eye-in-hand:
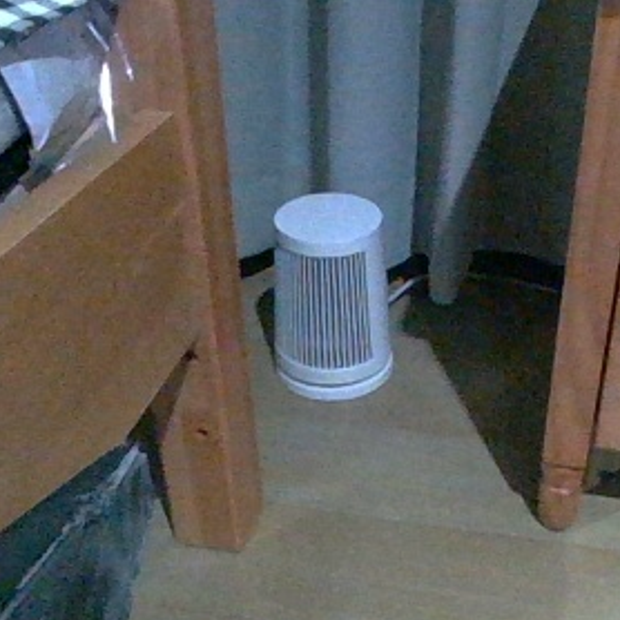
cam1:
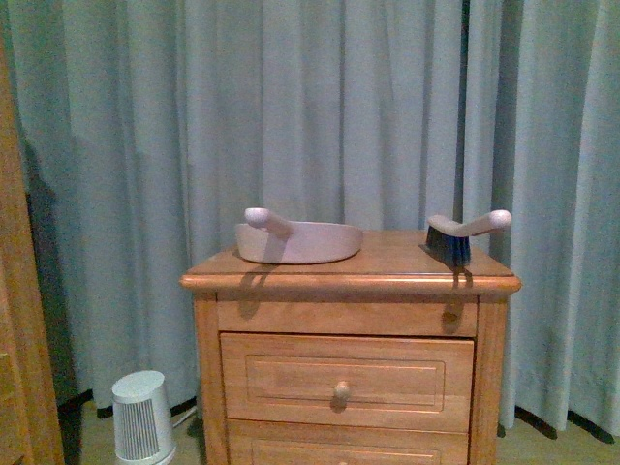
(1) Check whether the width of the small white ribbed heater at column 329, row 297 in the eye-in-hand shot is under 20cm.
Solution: yep
